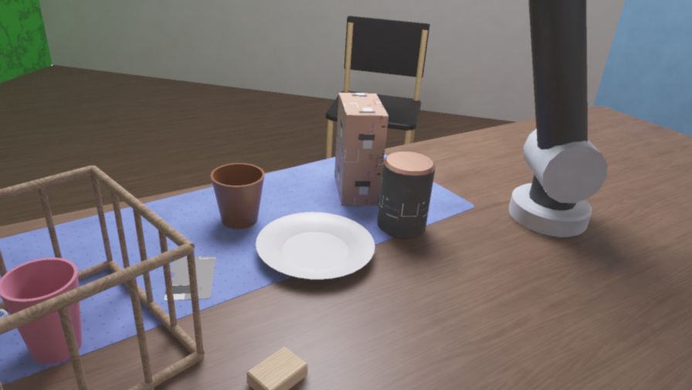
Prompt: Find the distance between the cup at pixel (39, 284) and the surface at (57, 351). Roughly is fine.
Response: 7 centimeters

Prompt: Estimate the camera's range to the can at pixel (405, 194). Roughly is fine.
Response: 72 centimeters

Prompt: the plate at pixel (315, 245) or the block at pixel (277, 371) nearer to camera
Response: the block

